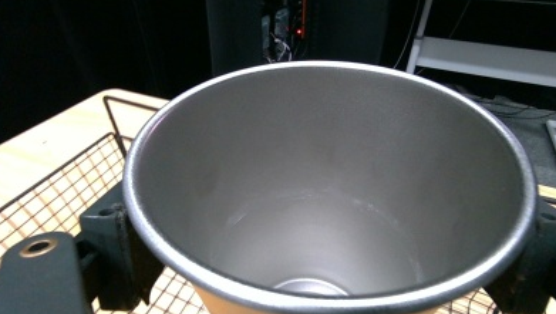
Please tell me the depth of the spot at <519, 289> as seen from the camera. Answer in centimetres. Reply in plain English.
Close to 6.7cm.
Report the depth value at the cup at <329, 188>. Answer in centimetres. Reply in plain English. If something is missing from the image, reply n/a.
The camera is 12.9cm from the cup at <329, 188>.
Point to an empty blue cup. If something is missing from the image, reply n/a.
n/a
What depth does the camera see the spot at <125, 246> at? Answer in centimetres. Reply in plain English.
I'd estimate 6.8cm.
